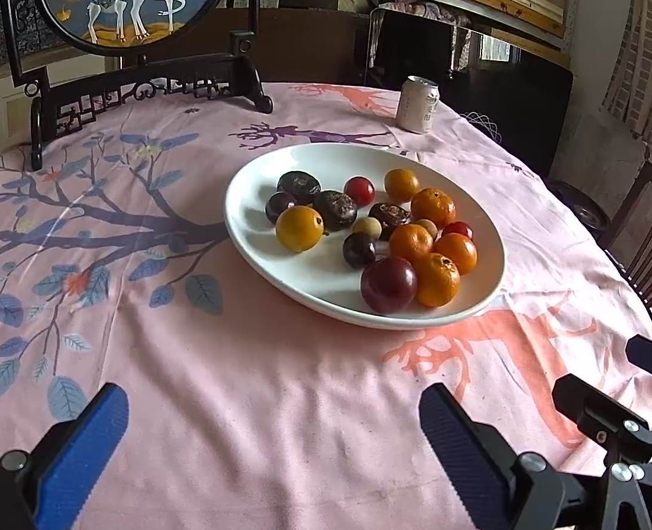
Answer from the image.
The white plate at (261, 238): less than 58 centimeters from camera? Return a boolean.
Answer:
True
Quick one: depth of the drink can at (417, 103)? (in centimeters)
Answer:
54.3 centimeters
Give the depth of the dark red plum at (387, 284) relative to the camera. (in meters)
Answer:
0.242 meters
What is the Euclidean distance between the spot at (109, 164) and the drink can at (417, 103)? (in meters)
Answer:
0.469 meters
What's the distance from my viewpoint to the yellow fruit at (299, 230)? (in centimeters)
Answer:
27.6 centimeters
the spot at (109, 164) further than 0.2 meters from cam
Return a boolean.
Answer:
True
